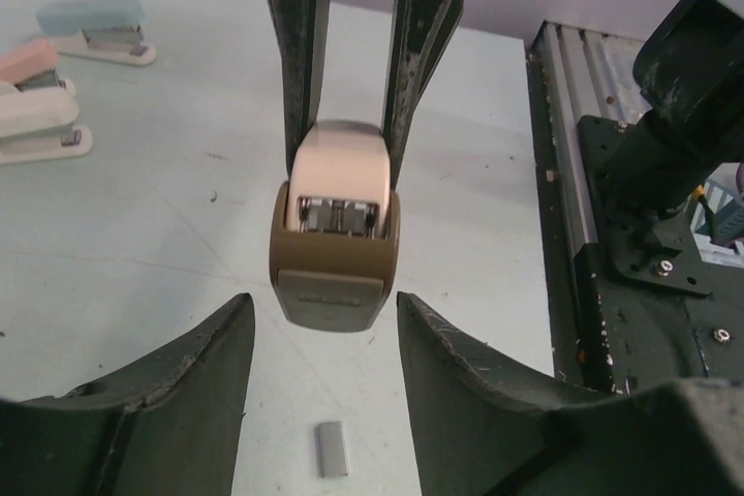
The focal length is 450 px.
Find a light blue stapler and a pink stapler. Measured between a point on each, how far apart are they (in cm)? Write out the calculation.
Light blue stapler: pixel (91, 28), depth ≈ 41.4 cm
Pink stapler: pixel (22, 71), depth ≈ 36.3 cm
Difference in the image plane ≈ 6.8 cm
Depth difference = 41.4 - 36.3 = 5.1 cm
Straight-line distance = √(difference in the image plane² + depth difference²) = √(6.8² + 5.1²) = 8.5 cm
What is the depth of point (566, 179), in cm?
39.6
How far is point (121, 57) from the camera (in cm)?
42.9
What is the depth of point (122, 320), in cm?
26.8
